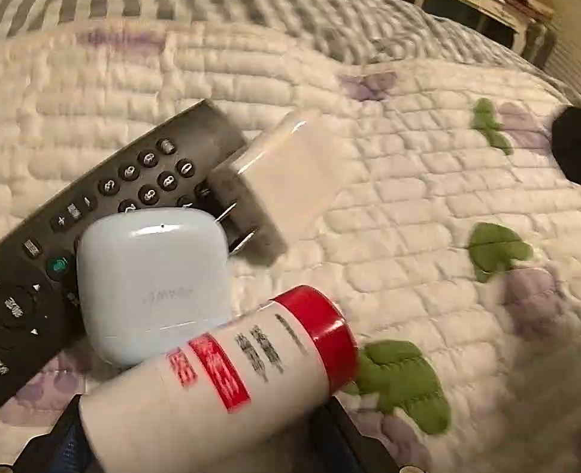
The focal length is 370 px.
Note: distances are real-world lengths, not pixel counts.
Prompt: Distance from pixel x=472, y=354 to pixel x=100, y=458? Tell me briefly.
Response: 14.0 centimetres

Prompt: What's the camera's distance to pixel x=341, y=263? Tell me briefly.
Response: Around 15.1 centimetres.

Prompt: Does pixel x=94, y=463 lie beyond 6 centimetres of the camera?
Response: Yes

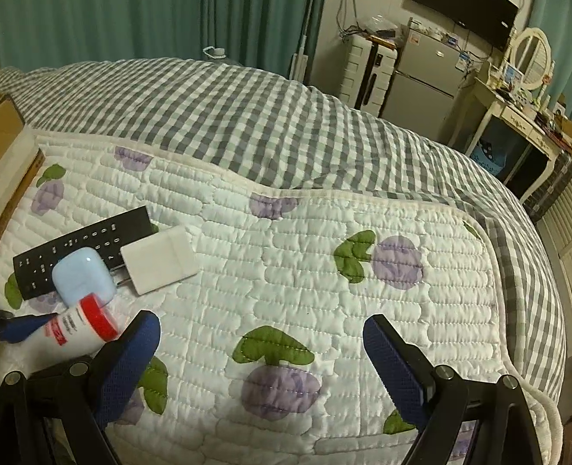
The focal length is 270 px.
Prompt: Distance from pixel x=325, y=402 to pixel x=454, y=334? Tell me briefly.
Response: 10.4 centimetres

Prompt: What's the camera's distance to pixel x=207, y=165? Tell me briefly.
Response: Around 22.9 centimetres.

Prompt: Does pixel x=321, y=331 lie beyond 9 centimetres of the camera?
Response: Yes

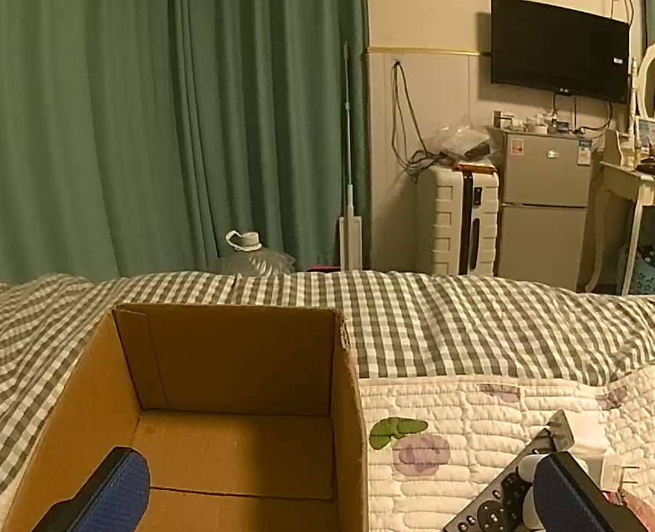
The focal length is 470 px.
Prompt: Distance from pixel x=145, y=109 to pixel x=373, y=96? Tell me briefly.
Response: 104.9 centimetres

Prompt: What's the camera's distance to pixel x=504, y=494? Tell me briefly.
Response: Around 31.8 centimetres.

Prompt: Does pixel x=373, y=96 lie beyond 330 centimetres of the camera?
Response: No

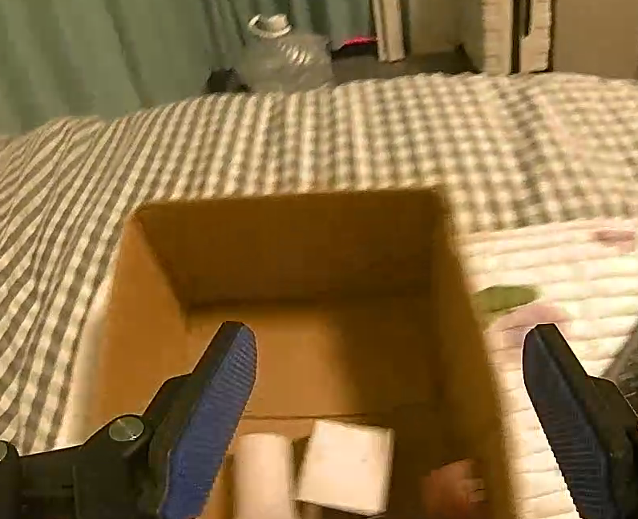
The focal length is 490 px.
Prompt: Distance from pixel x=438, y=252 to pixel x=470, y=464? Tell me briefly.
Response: 12.4 centimetres

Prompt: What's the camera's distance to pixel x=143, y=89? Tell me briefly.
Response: Around 156.2 centimetres.

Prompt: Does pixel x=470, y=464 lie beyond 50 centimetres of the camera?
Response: No

